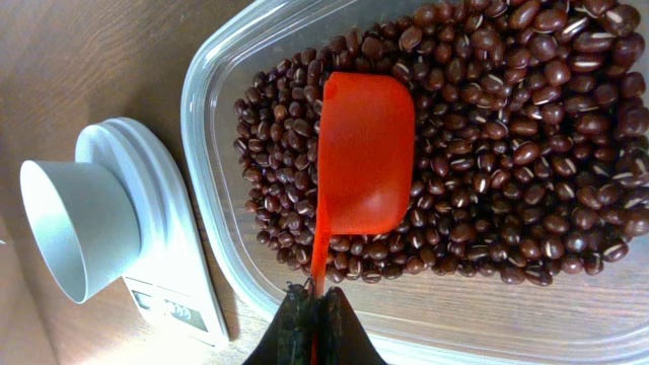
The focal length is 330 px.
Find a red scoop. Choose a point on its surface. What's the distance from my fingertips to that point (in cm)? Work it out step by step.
Where the fingertips would meet: pixel (321, 303), depth ≈ 9.5 cm
Red scoop: pixel (366, 145), depth ≈ 9.8 cm
Forward = object depth − fingertip depth = 9.8 − 9.5 = 0.3 cm
Right of the fingertips ≈ 1.3 cm
Down from the fingertips ≈ -4.6 cm
Straight-line distance = √(forward² + right² + down²) = √(0.3² + 1.3² + (-4.6)²) = 4.8 cm
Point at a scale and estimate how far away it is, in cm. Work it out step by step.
Location: (167, 280)
Edge pixels: (108, 120), (197, 339)
Span in the image = √((197 − 108)² + (339 − 120)²) = 236 px
True span ≈ 21.4 cm
Depth = focal length × true span / span in the image = 330 × 21.4 / 236 = 29.9 cm
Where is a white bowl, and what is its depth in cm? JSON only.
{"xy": [75, 199], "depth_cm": 23.1}
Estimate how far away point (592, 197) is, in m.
0.091
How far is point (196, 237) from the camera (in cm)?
28.1
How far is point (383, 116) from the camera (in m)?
0.099
